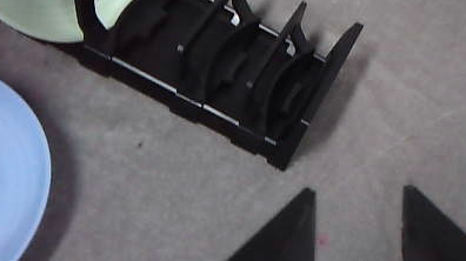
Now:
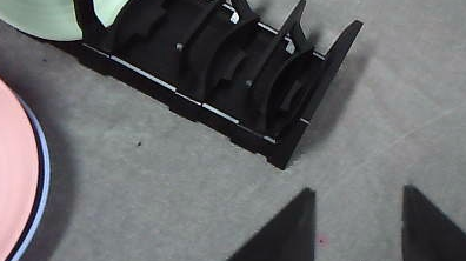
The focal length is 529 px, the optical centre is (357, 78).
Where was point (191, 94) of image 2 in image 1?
[191, 95]
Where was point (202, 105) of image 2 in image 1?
[203, 106]
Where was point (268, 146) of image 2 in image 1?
[269, 147]
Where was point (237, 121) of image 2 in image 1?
[237, 123]
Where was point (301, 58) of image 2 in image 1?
[302, 60]
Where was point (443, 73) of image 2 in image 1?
[442, 75]
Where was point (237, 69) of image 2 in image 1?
[237, 71]
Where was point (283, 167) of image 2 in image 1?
[283, 168]
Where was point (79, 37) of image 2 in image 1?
[80, 38]
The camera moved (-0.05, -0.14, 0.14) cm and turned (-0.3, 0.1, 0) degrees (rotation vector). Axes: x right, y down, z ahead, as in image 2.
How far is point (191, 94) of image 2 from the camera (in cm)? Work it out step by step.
Match in image 1: (191, 95)
Lens distortion: small
Corrected for the turn = (191, 95) rotated by (0.3, -0.1, 0) degrees = (190, 92)
Parallax in y = 92 − 94 = -2 px, too small to triangulate
Depth ≈ 42.2 cm
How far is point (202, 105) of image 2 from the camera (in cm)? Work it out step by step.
Match in image 1: (203, 106)
Lens distortion: small
Corrected for the turn = (203, 106) rotated by (0.3, -0.1, 0) degrees = (202, 103)
Parallax in y = 103 − 105 = -2 px, too small to triangulate
Depth ≈ 42.2 cm
